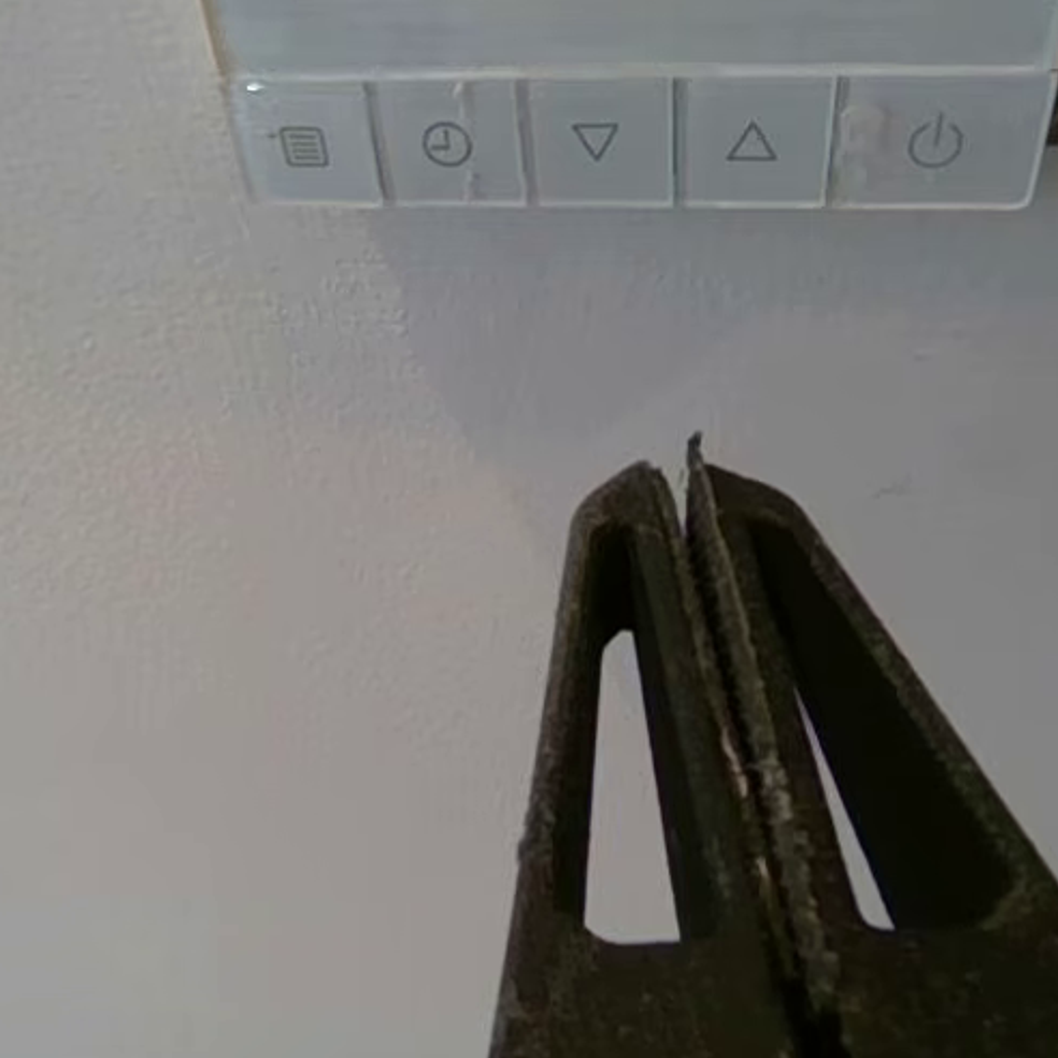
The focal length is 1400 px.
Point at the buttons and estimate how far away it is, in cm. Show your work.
Pixel: (639, 143)
Edges: (530, 144), (674, 144)
Apparent size = 674 - 530 = 144 px
Physical size: about 1.5 cm
Distance from the camera = focal length * physical size / apparent size = 1400 * 1.5 / 144 = 14.6 cm
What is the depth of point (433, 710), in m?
0.248
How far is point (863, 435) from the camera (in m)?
0.192
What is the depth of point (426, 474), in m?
0.207
